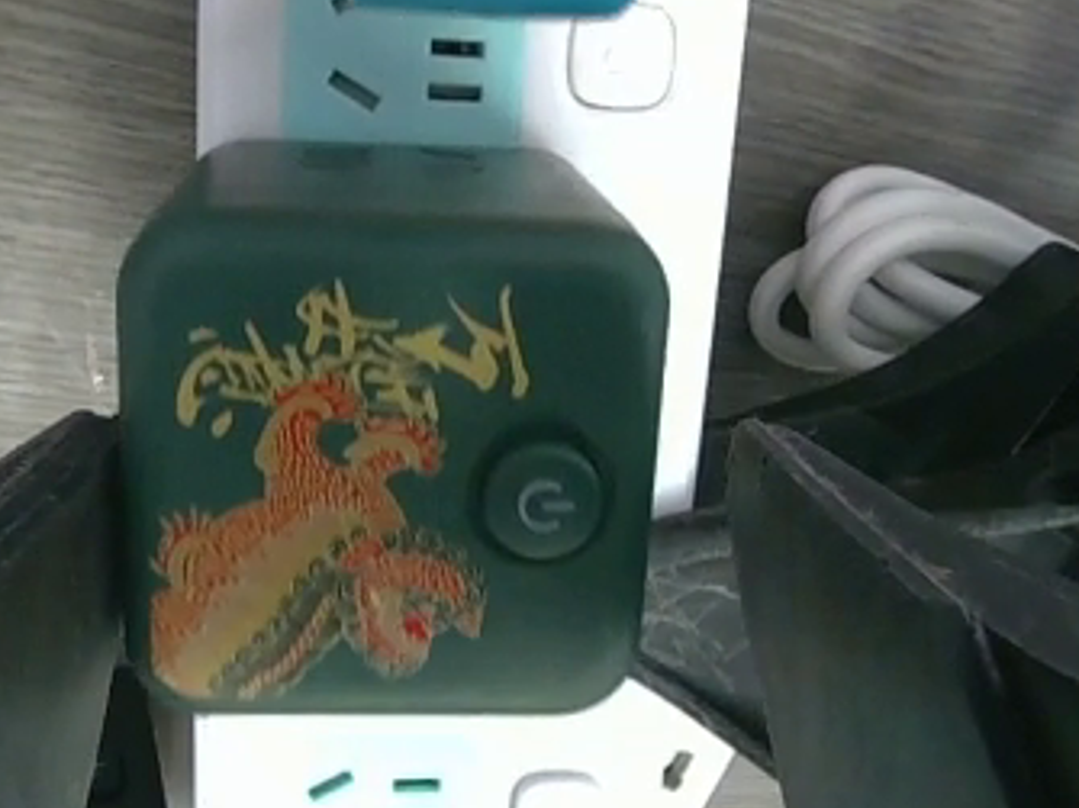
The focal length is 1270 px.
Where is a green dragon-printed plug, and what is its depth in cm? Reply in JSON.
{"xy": [397, 349], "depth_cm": 12.0}
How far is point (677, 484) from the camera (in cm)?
19.8
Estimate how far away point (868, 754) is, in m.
0.100
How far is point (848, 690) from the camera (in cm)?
10.4
